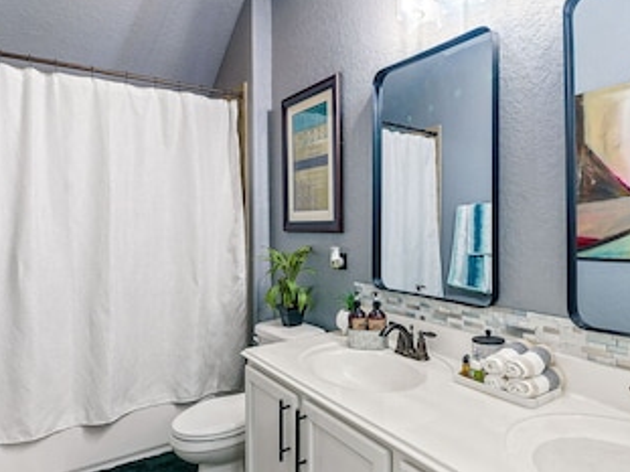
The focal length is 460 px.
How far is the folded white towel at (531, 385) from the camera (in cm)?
113.0
